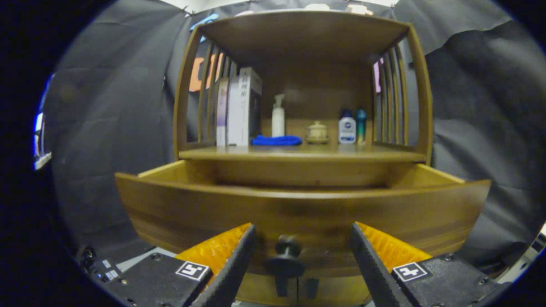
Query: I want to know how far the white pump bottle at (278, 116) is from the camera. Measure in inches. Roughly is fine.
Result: That's 25 in.
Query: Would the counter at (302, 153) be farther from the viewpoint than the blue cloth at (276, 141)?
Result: No.
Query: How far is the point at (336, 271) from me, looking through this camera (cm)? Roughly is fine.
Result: Its depth is about 15 cm.
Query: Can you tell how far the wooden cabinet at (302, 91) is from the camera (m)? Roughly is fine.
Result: It's 0.65 m away.
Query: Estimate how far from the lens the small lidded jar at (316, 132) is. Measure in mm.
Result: Depth: 585 mm.
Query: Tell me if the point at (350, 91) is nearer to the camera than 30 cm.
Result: No.
